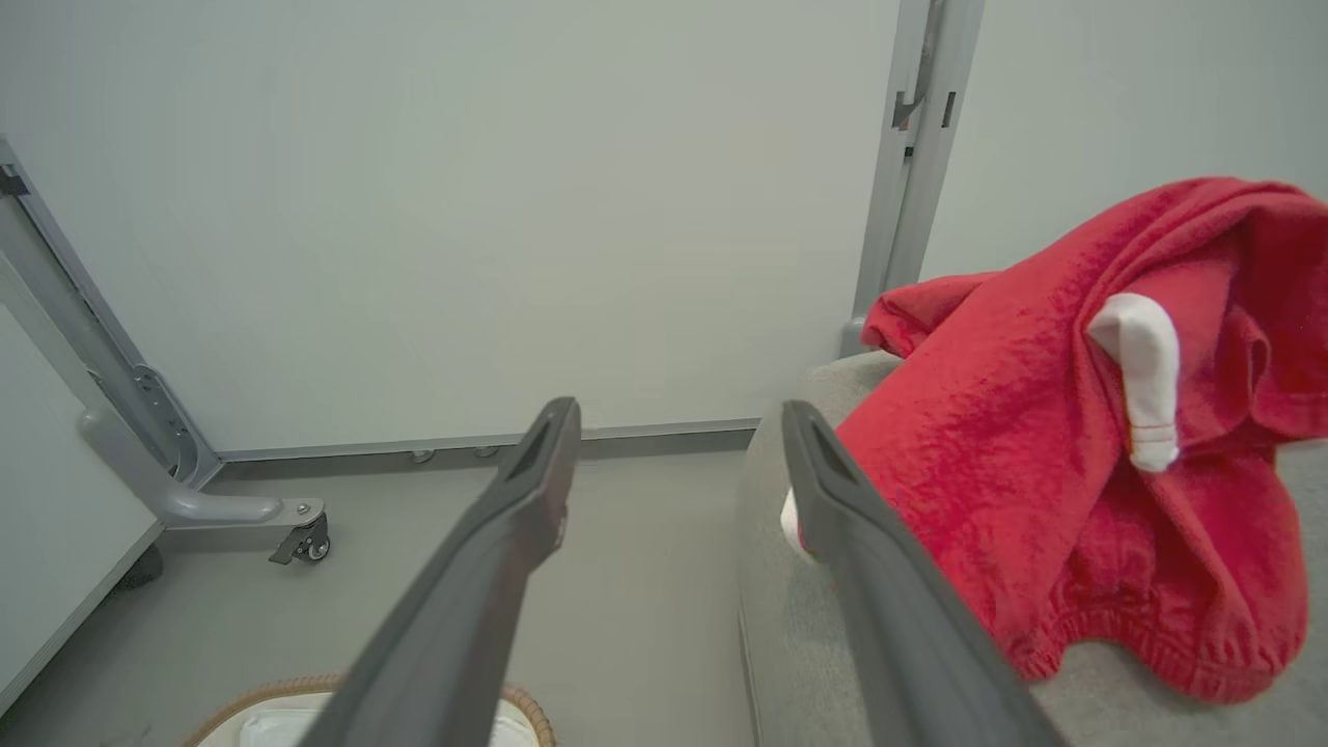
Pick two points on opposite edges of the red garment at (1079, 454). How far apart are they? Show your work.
Physical size ~ 18.8 cm
Opposite edges: (1056, 670), (1107, 211)
Size in pixels = sqrt((1107 - 1056)**2 + (670 - 211)**2) = 462 px
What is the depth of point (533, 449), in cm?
9.4
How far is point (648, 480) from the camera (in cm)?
76.8
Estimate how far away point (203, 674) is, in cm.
55.4
